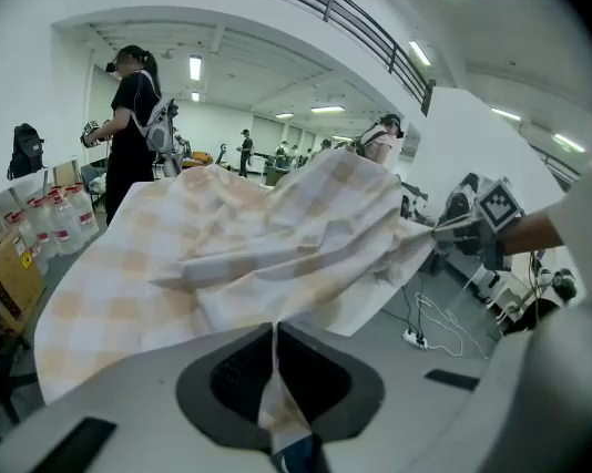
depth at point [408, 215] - 260 centimeters.
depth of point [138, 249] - 19 centimeters.
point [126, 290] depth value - 14 centimeters.
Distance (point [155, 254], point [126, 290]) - 7 centimeters.
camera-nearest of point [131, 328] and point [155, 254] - Point [131, 328].
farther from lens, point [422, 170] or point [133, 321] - Point [422, 170].
